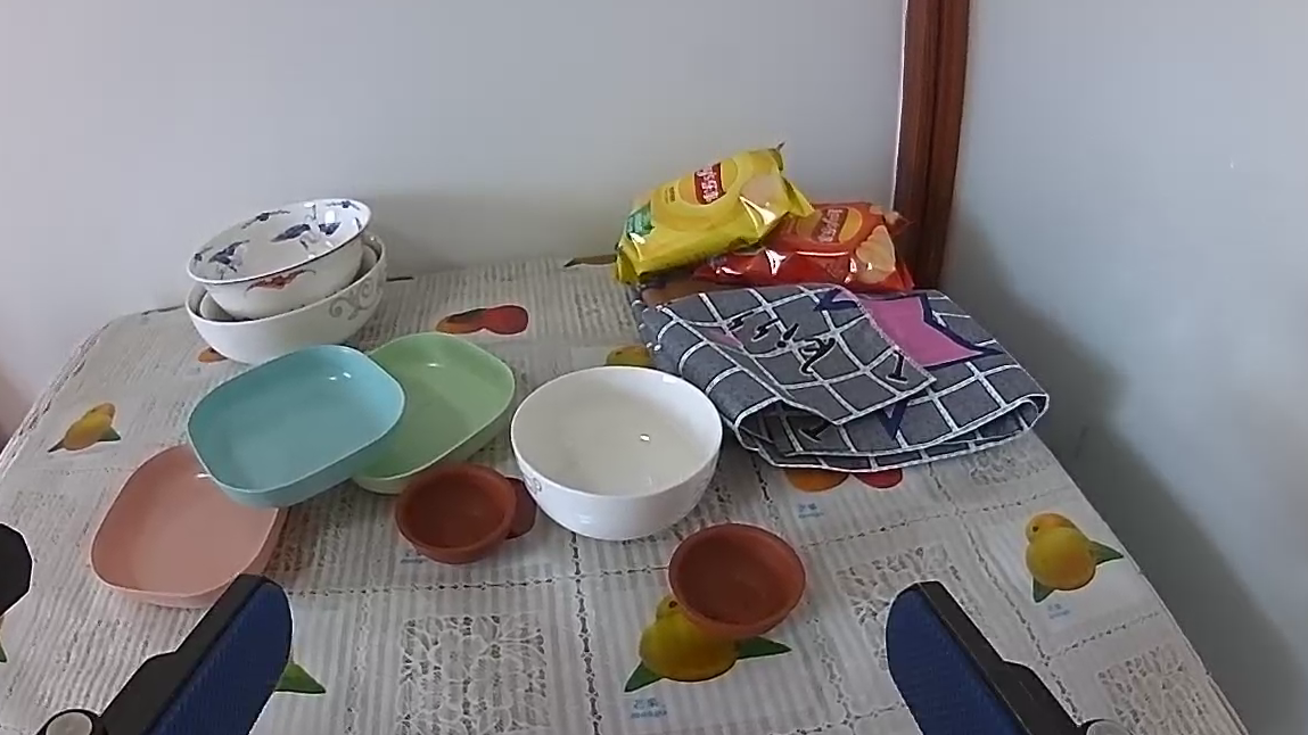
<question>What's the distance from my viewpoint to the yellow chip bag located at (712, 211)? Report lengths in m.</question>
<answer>0.606 meters.</answer>
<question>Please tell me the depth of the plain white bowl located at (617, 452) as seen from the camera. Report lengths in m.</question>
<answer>0.443 meters.</answer>
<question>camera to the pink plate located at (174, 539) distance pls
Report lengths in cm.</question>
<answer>40.7 centimeters.</answer>
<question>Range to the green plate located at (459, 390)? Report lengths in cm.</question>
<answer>52.0 centimeters.</answer>
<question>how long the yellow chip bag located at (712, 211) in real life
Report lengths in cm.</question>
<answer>16.9 centimeters.</answer>
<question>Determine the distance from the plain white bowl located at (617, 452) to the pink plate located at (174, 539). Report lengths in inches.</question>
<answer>12.1 inches.</answer>
